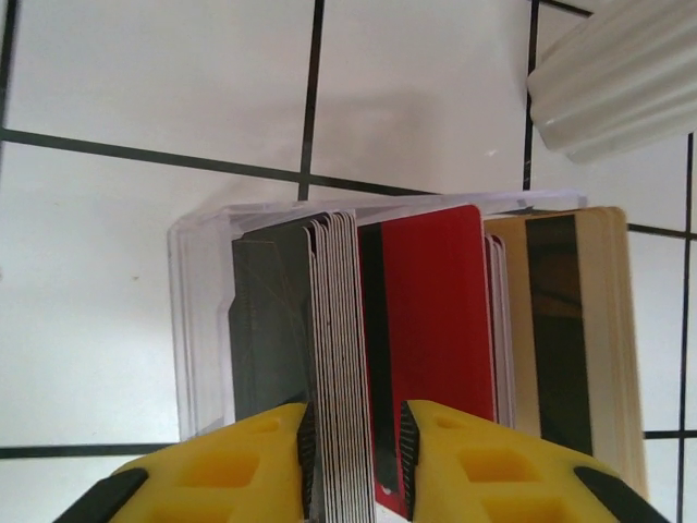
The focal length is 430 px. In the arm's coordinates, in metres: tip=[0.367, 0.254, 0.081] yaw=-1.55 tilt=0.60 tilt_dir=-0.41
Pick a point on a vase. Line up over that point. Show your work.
Vase: at (620, 86)
Going straight down, the gripper lands at: (356, 424)
Offset right in the image ≈ 0.109 m
Offset up in the image ≈ 0.102 m
Image right, in the arm's axes = (cos(yaw), sin(yaw)) = (cos(-1.55), sin(-1.55)) = (0.021, -1.000)
Image up, in the arm's axes = (-sin(yaw), cos(yaw)) = (1.000, 0.021)
Move = offset right × image right + offset up × image up = 0.109 × (0.021, -1.000) + 0.102 × (1.000, 0.021) = (0.104, -0.107) m
New position = tip + move = (0.367, 0.254) + (0.104, -0.107) = (0.471, 0.147) m
Length of the move = √(0.104² + (-0.107)²) = 0.149 m
Lined up already (within 0.02 m)? 0.149 ≥ 0.02, so no
